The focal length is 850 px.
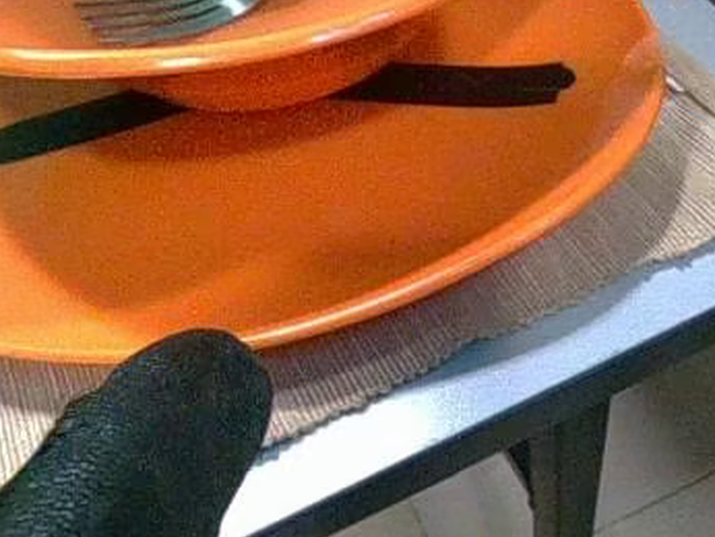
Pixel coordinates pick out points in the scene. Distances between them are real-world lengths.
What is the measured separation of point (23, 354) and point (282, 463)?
0.189 feet

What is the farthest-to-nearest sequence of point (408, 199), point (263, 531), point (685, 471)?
point (685, 471), point (408, 199), point (263, 531)

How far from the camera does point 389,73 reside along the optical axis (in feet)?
0.719

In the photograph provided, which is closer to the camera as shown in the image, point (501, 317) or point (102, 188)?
point (501, 317)

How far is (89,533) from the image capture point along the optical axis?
0.064 meters

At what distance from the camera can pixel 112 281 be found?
19.3cm

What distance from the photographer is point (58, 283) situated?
0.194 meters

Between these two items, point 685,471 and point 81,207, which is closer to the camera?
point 81,207

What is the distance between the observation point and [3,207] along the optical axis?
21.2 cm

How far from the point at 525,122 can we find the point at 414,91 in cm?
3.1

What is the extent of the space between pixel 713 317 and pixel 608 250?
0.027 m

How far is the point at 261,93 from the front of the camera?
0.651ft

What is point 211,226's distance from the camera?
0.654 ft

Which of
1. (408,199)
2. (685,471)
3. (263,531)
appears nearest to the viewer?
(263,531)

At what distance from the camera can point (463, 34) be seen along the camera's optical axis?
0.221 meters

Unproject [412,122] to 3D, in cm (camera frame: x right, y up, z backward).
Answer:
(1.4, 3.6, -20.8)

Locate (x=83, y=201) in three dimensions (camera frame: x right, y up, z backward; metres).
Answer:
(-0.065, 0.016, -0.211)

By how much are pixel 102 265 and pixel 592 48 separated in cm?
12.8

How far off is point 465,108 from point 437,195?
29 mm

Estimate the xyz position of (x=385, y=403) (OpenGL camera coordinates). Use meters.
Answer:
(0.006, -0.028, -0.172)

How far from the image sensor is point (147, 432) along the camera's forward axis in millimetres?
75

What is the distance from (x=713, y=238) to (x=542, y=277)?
1.60 inches
